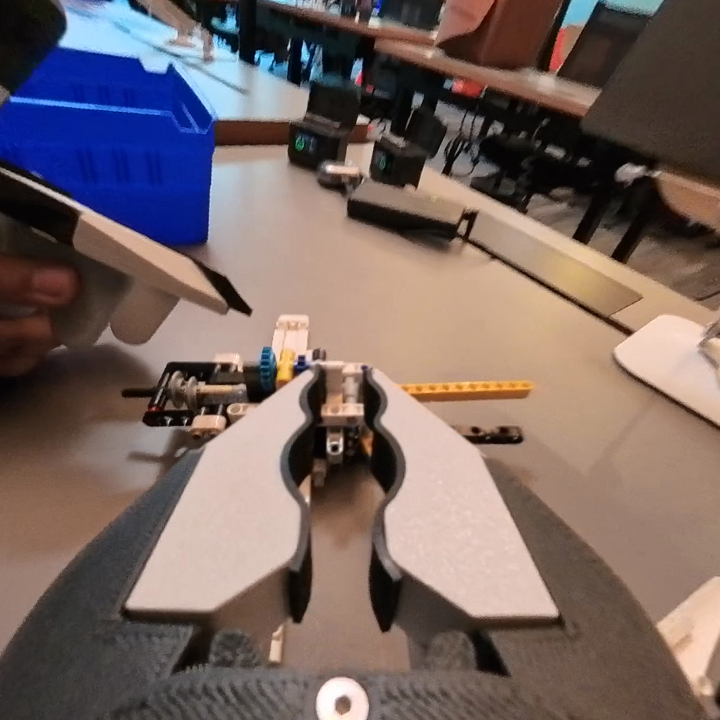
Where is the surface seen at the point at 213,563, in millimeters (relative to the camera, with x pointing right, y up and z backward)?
(-24, -34, -66)

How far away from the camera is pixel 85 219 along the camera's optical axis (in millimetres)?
176

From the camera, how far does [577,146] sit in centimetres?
162.0

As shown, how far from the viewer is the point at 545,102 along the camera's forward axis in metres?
1.606

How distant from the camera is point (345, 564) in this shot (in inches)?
7.52

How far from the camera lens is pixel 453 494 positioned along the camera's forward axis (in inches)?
3.24

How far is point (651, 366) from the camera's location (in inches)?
15.24

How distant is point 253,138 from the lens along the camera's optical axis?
69.0 centimetres

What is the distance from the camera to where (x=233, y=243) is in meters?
0.422

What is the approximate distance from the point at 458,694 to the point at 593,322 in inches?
17.95

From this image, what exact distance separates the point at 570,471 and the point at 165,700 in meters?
0.275

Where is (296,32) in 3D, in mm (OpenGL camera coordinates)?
(-347, 1719, -2517)

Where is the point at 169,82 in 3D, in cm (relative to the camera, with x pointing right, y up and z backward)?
(-20.2, 28.5, -48.2)

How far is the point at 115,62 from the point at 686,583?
2.072 feet

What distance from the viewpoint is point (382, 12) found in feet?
9.584
